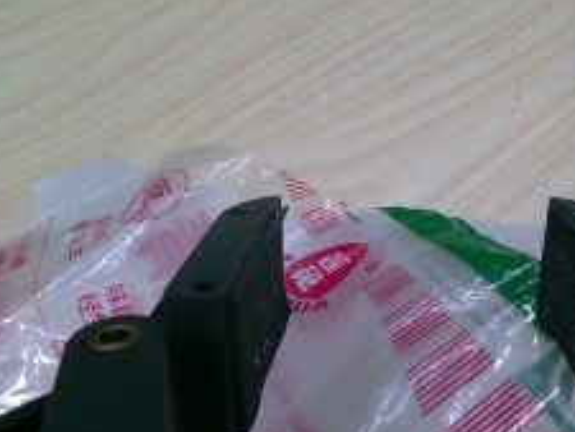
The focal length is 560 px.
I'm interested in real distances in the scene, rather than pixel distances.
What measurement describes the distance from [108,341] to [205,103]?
0.488 ft

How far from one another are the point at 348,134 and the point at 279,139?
0.02 meters

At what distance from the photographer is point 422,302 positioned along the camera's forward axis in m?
0.11

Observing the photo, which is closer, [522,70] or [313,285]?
[313,285]

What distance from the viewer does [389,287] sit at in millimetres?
119

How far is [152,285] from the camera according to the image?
4.84 inches

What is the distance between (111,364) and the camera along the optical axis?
0.07 meters

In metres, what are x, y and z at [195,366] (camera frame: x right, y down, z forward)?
(-0.012, 0.021, 0.078)

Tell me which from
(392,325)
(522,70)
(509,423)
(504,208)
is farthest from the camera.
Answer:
(522,70)

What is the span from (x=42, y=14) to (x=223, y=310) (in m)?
0.23

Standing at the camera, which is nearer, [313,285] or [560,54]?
[313,285]

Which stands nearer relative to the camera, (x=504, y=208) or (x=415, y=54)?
(x=504, y=208)

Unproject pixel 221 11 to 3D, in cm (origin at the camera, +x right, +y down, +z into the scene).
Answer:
(-2.7, -8.6, 24.5)

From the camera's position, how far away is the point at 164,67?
22.8cm

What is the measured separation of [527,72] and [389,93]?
53 millimetres

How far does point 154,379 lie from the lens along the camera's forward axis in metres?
0.07

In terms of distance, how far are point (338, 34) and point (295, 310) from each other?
13.8 cm

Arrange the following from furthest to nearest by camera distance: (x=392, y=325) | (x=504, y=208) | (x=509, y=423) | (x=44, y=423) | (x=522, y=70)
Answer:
1. (x=522, y=70)
2. (x=504, y=208)
3. (x=392, y=325)
4. (x=509, y=423)
5. (x=44, y=423)

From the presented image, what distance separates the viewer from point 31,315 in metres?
0.12

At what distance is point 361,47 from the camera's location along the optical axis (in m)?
0.22

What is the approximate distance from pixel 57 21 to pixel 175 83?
72mm

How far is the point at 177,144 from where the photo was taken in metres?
0.20

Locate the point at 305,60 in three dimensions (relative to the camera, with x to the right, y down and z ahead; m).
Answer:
(0.008, -0.060, 0.219)
